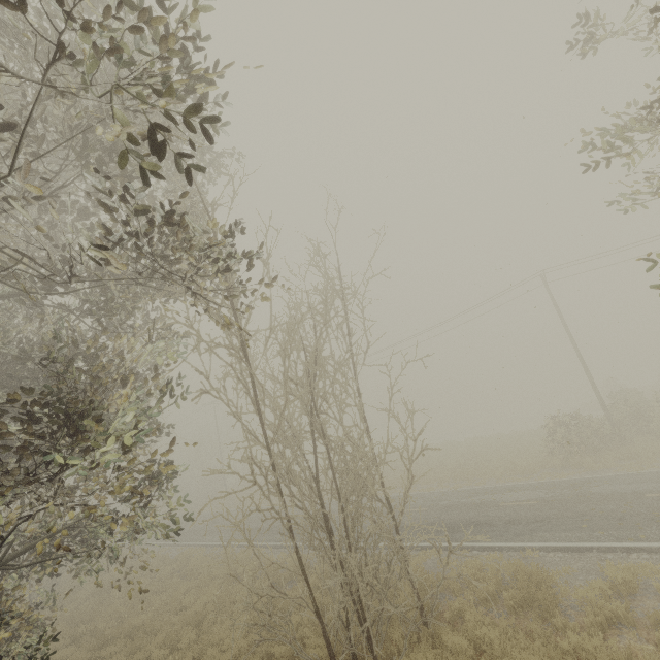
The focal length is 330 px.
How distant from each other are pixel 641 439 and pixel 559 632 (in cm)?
1734

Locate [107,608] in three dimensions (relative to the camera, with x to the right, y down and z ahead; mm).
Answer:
(-9149, 11484, 13586)

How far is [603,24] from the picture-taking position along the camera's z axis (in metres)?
6.32

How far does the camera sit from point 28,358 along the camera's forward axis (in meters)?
7.08

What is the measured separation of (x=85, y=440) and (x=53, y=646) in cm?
1328

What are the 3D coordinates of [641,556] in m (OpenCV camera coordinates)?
(8.35, 6.06, 8.83)

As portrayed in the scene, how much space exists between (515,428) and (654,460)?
87.8 ft

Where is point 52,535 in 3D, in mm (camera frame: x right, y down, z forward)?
(-5882, 4354, 6984)

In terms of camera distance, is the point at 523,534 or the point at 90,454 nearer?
the point at 90,454

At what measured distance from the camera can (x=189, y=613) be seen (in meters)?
11.5

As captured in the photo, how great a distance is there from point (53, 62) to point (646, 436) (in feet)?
90.5

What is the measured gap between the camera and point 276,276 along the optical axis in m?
5.39

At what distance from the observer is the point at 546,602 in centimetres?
751

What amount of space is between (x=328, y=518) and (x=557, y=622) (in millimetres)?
5315

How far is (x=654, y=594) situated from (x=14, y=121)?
14905 mm

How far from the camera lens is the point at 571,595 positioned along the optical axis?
26.5 ft

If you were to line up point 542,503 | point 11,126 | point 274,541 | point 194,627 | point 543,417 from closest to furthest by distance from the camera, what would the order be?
point 11,126, point 194,627, point 542,503, point 274,541, point 543,417

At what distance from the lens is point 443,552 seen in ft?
39.2

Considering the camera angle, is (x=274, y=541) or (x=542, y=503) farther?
(x=274, y=541)

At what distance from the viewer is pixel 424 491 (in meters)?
20.8

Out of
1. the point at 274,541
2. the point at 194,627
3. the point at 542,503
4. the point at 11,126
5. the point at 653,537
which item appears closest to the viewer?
the point at 11,126

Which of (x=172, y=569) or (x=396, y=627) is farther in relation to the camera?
(x=172, y=569)
